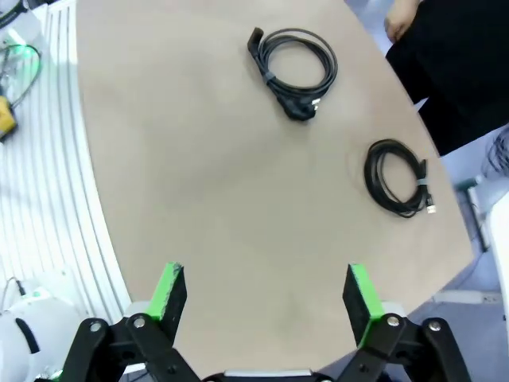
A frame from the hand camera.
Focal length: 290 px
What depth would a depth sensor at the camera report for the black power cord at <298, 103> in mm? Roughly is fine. about 431mm
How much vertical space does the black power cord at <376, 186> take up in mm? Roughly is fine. about 22mm
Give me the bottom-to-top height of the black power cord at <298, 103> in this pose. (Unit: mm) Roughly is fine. about 31mm
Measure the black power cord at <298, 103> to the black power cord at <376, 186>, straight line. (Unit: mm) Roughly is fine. about 182mm
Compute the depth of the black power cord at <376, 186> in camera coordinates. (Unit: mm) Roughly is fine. about 435mm
